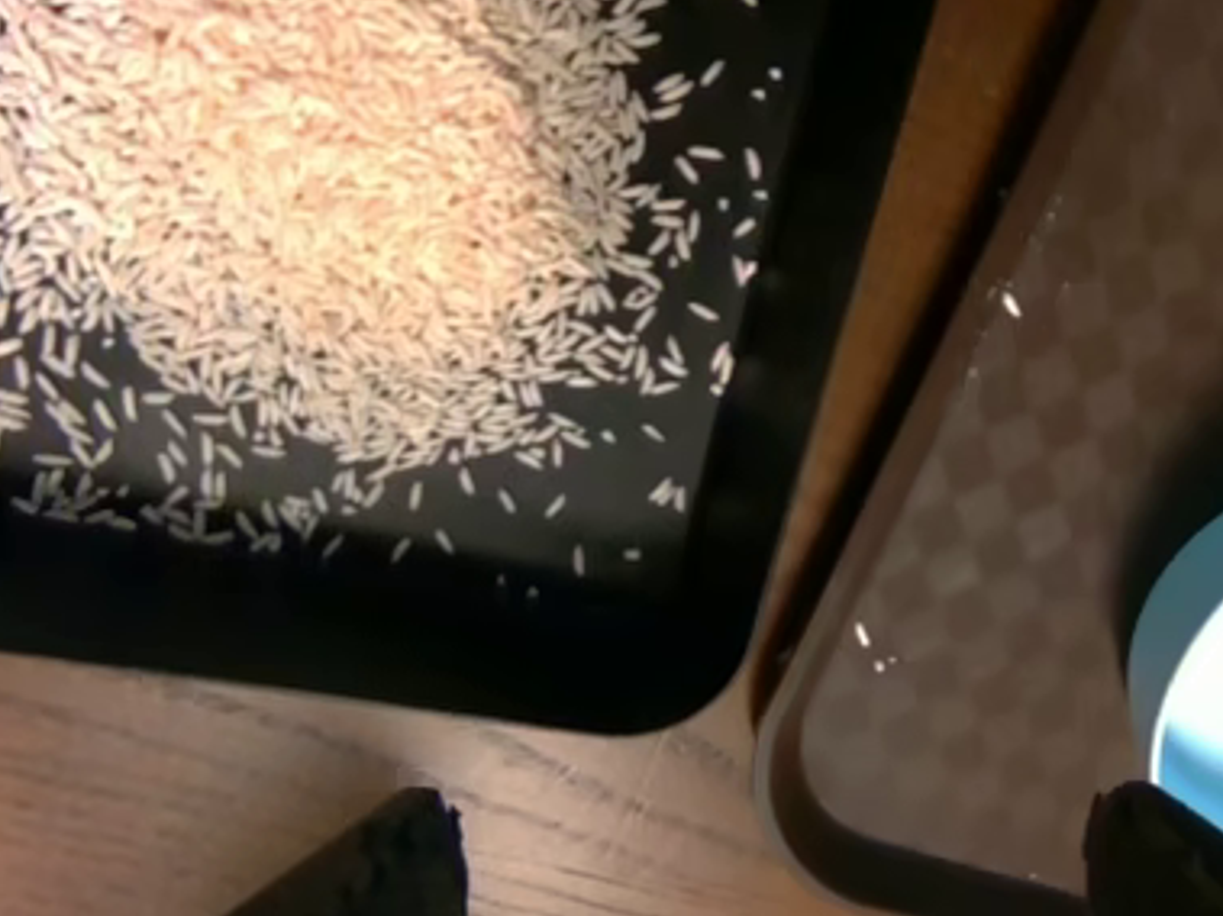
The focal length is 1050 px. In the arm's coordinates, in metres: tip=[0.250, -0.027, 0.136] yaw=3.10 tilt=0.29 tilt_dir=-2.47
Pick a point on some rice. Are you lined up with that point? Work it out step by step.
Rice: pixel (308, 182)
Going straight down, the gripper lands at: (617, 455)
Offset right in the picture ≈ -0.058 m
Offset up in the picture ≈ 0.059 m
Picture right, in the arm's axes = (cos(yaw), sin(yaw)) = (cos(3.10), sin(3.10)) = (-0.999, 0.042)
Picture up, in the arm's axes = (-sin(yaw), cos(yaw)) = (-0.042, -0.999)
Move = offset right * picture right + offset up * picture up = -0.058 * (-0.999, 0.042) + 0.059 * (-0.042, -0.999) = (0.055, -0.061) m
New position = tip + move = (0.250, -0.027) + (0.055, -0.061) = (0.305, -0.088) m
Distance to move = sqrt(0.055^2 + (-0.061)^2) = 0.082 m
Lined up (within 0.02 m)? 0.082 >= 0.02, so no
